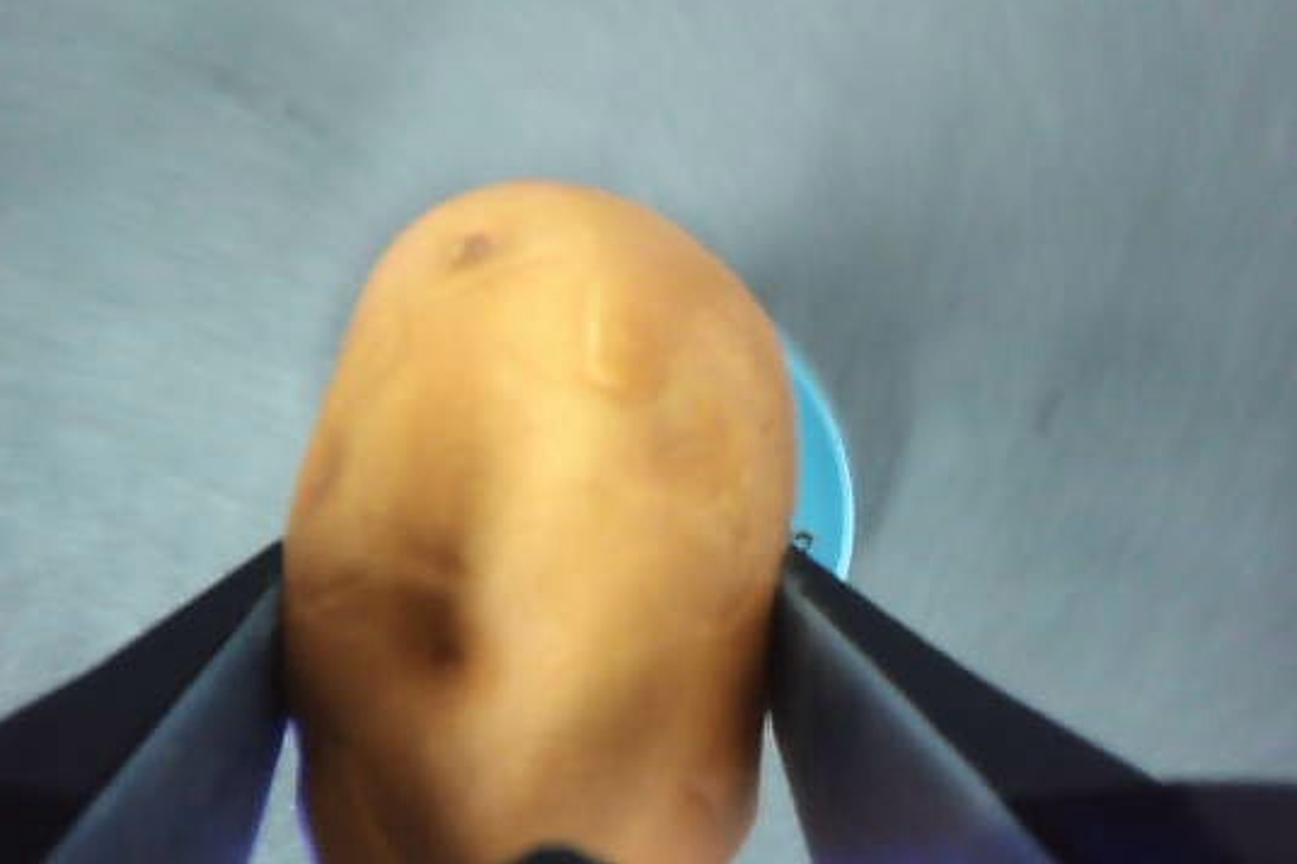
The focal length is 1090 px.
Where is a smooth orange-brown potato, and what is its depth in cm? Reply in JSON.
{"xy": [548, 533], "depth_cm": 9.6}
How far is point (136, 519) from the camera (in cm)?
31.7
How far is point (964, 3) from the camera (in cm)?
33.4
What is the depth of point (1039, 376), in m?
0.312
